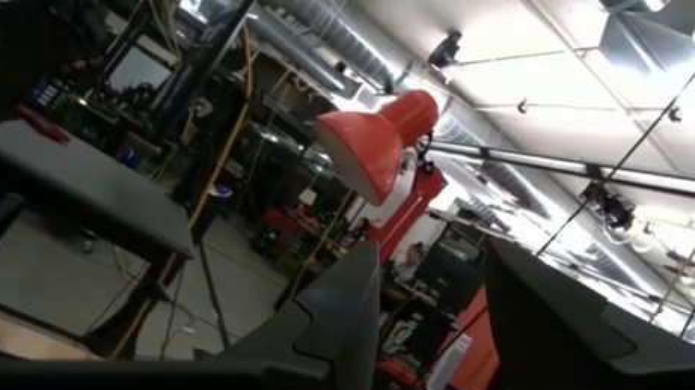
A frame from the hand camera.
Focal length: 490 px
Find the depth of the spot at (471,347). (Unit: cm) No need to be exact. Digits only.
481
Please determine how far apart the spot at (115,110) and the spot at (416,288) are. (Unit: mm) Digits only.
2880
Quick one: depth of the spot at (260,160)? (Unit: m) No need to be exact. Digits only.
5.30
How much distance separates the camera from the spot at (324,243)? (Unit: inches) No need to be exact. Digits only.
206
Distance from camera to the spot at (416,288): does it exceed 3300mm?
Yep
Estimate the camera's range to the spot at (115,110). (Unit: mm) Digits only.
3670
